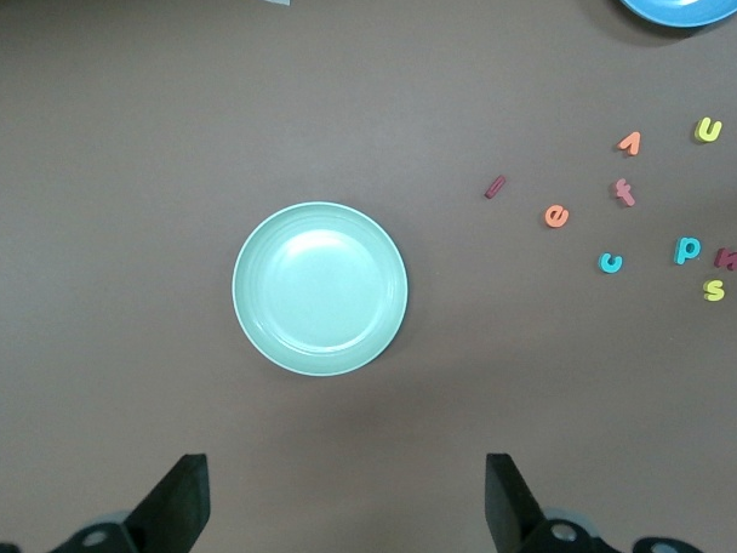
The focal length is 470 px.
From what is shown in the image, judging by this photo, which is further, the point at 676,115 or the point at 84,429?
the point at 84,429

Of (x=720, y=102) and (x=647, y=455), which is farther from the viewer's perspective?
(x=647, y=455)

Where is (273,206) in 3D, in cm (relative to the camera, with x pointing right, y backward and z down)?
(-11.0, -54.7, -8.0)

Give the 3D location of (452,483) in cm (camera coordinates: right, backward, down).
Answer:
(10.5, -57.3, 25.6)

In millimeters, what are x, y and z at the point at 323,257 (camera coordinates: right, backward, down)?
(-52, -545, -22)

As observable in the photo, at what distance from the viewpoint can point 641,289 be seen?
1.798 feet

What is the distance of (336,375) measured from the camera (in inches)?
22.19

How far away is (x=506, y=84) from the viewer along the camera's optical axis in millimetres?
531

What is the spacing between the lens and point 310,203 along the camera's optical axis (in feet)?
1.703

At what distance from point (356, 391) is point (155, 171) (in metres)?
0.347

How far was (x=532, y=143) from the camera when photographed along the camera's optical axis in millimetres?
536

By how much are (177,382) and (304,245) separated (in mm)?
229

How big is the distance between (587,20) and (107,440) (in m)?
0.750

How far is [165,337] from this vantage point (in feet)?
1.847

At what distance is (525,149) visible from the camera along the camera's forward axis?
0.536 metres

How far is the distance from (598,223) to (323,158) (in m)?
0.329

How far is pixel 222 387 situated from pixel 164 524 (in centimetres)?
47.1

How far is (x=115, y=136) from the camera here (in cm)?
54.3

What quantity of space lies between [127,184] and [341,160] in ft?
0.815

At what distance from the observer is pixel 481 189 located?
21.32 inches

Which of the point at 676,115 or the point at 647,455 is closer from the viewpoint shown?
the point at 676,115
